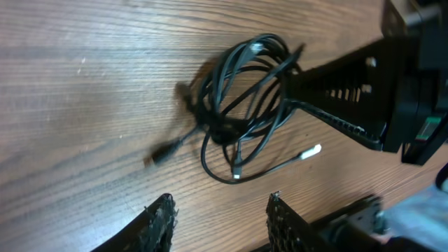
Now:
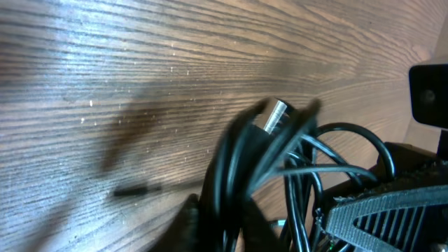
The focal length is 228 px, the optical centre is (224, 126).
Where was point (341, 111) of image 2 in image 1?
hidden
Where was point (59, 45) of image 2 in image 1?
[62, 26]
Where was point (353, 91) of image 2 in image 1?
hidden
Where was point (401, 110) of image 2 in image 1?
hidden
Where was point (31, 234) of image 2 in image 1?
[52, 142]
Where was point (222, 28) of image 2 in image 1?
[173, 11]
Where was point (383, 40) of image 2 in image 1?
[371, 13]
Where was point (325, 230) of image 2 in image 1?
moved
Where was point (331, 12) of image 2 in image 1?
out of view
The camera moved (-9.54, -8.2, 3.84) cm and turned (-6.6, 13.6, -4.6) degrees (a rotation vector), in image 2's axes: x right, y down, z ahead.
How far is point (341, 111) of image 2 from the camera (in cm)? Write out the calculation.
In image 1: hidden, so can't triangulate
Estimated depth: about 35.4 cm
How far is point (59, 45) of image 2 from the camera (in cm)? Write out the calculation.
In image 1: (62, 26)
Lens distortion: small
Without the rotation = (62, 26) rotated by (6.6, -13.6, 4.6) degrees = (-43, -58)
Parallax in y = -58 - 45 = -103 px
Pixels from centre = -58 - 126 = -184 px
Depth = (focal length * move down - pixels from centre * move ahead) / parallax = (228 * (-8.2) - (-184) * 3.84) / (-103) = (-1869.6 - (-706.56)) / (-103) = -1163.04 / (-103) = 11.3 cm
